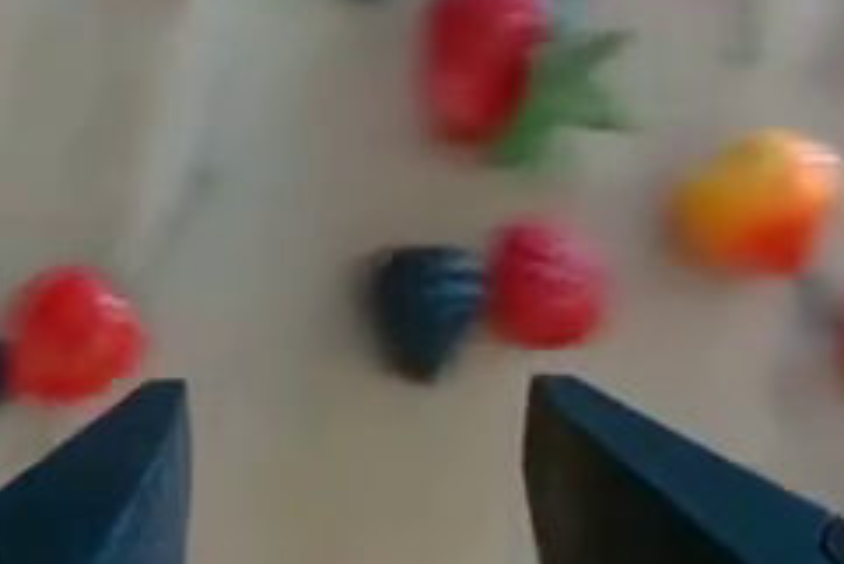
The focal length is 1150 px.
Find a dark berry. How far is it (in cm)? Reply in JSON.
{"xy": [425, 285], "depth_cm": 21.6}
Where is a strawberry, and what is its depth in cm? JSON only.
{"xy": [548, 267], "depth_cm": 22.1}
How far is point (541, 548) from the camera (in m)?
0.101
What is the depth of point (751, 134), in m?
0.227
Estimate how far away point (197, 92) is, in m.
0.235
